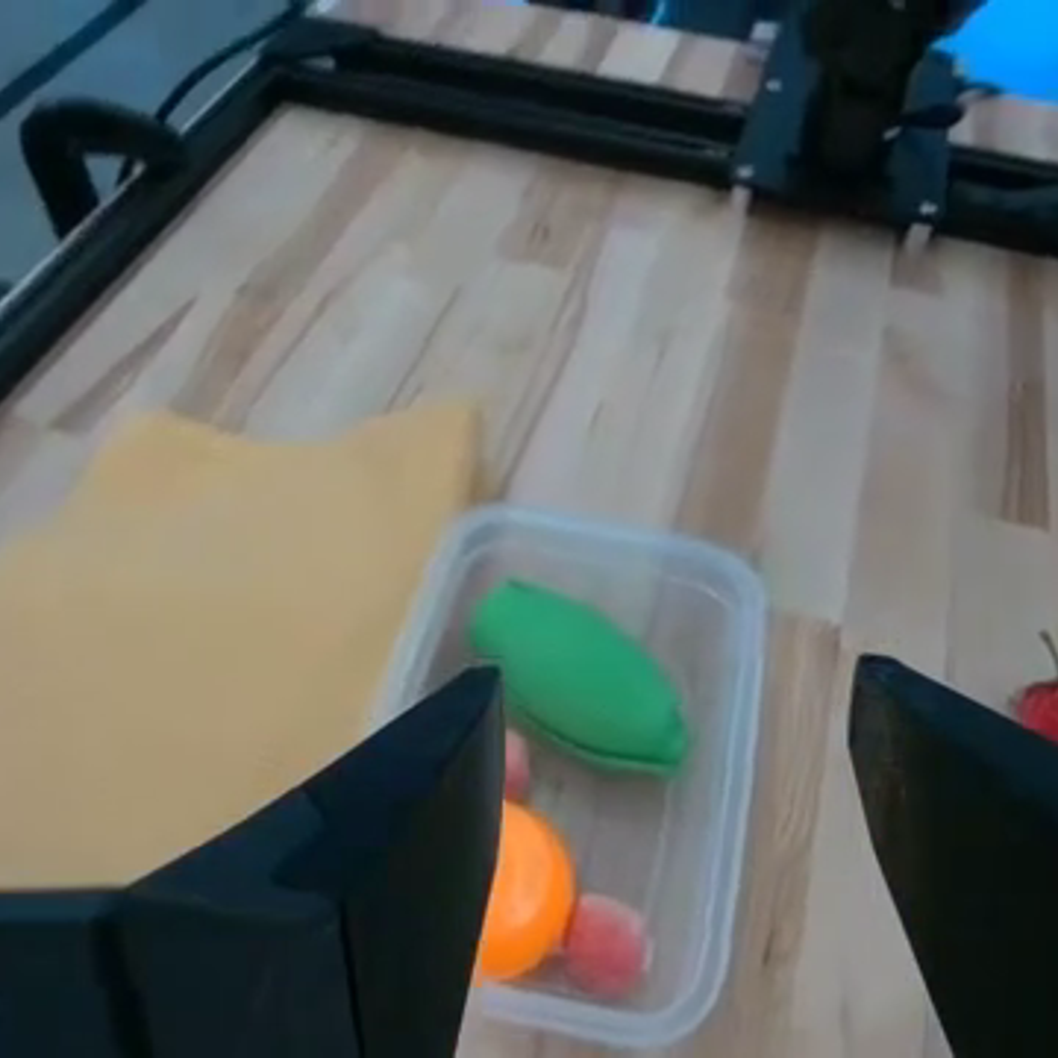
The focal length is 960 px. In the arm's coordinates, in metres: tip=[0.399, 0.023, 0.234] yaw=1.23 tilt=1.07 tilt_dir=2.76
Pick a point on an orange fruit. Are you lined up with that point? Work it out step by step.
Orange fruit: at (533, 880)
Where the gripper would land if lowered straight down: below the picture
Gap right in the picture ≈ -0.012 m
Gap up in the picture ≈ 0.052 m
Picture right, in the arm's axes = (cos(yaw), sin(yaw)) = (cos(1.23), sin(1.23)) = (0.334, 0.942)
Picture up, in the arm's axes = (-sin(yaw), cos(yaw)) = (-0.942, 0.334)
Move = gap right × picture right + gap up × picture up = -0.012 × (0.334, 0.942) + 0.052 × (-0.942, 0.334) = (-0.053, 0.006) m
New position = tip + move = (0.399, 0.023) + (-0.053, 0.006) = (0.346, 0.029) m
Distance to move = √((-0.053)² + 0.006²) = 0.053 m
Lined up (within 0.02 m)? 0.053 ≥ 0.02, so no
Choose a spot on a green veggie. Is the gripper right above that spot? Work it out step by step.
Green veggie: at (592, 700)
Where the gripper would land if lowered straight down: below the picture
Gap right in the picture ≈ 0.006 m
Gap up in the picture ≈ 0.117 m
Picture right, in the arm's axes = (cos(yaw), sin(yaw)) = (cos(1.23), sin(1.23)) = (0.334, 0.942)
Picture up, in the arm's axes = (-sin(yaw), cos(yaw)) = (-0.942, 0.334)
Move = gap right × picture right + gap up × picture up = 0.006 × (0.334, 0.942) + 0.117 × (-0.942, 0.334) = (-0.108, 0.045) m
New position = tip + move = (0.399, 0.023) + (-0.108, 0.045) = (0.291, 0.068) m
Distance to move = √((-0.108)² + 0.045²) = 0.117 m
Lined up (within 0.02 m)? 0.117 ≥ 0.02, so no
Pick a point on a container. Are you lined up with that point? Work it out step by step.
Container: at (650, 833)
Where the gripper would land if lowered straight down: below the picture
Gap right in the picture ≈ 0.031 m
Gap up in the picture ≈ 0.087 m
Picture right, in the arm's axes = (cos(yaw), sin(yaw)) = (cos(1.23), sin(1.23)) = (0.334, 0.942)
Picture up, in the arm's axes = (-sin(yaw), cos(yaw)) = (-0.942, 0.334)
Move = gap right × picture right + gap up × picture up = 0.031 × (0.334, 0.942) + 0.087 × (-0.942, 0.334) = (-0.072, 0.058) m
New position = tip + move = (0.399, 0.023) + (-0.072, 0.058) = (0.327, 0.081) m
Distance to move = √((-0.072)² + 0.058²) = 0.092 m
Lined up (within 0.02 m)? 0.092 ≥ 0.02, so no
